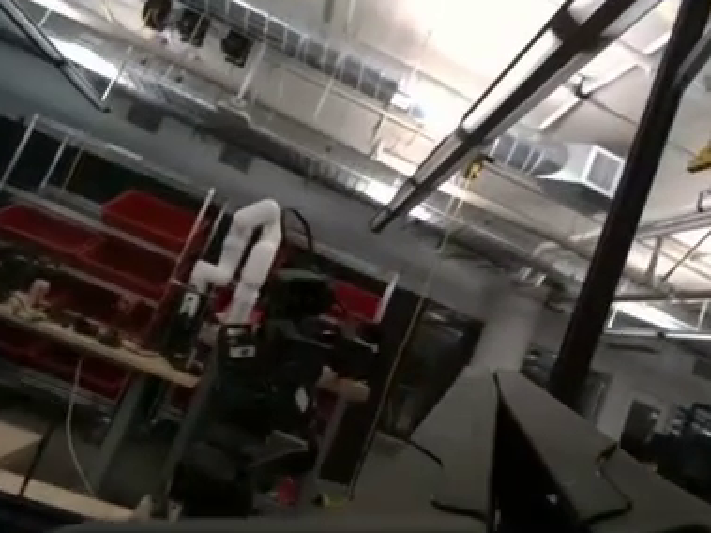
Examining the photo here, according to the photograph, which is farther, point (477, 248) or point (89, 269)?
point (477, 248)

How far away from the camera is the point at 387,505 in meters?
0.06

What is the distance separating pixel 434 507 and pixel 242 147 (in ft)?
16.29

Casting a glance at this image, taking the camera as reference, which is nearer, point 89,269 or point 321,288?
point 321,288

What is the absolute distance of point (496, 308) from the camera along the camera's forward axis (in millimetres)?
5024

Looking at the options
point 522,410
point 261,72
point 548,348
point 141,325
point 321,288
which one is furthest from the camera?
point 548,348

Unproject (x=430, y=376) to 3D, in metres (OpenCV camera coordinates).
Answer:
(0.608, 0.880, 4.800)

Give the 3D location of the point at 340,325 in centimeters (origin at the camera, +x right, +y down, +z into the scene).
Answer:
(-1.4, 6.3, 65.0)

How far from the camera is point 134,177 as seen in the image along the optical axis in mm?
4608

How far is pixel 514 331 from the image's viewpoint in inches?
197.29

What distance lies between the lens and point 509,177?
458.0 centimetres

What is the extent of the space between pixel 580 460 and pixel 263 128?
4748mm

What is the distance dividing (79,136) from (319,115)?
1680 mm

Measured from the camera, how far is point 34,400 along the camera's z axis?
358.9 cm

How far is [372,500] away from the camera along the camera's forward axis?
0.201ft

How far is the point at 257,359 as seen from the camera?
606 millimetres

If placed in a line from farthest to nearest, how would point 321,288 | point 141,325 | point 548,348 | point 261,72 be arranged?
point 548,348 → point 261,72 → point 141,325 → point 321,288

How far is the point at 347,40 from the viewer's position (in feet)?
12.16

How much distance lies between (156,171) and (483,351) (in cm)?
284.3

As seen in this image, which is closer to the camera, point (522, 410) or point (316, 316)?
point (522, 410)

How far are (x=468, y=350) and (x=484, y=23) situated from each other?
105.14 inches

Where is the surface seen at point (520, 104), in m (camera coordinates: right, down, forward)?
(0.670, -0.656, 2.415)

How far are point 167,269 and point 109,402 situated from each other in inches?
32.51
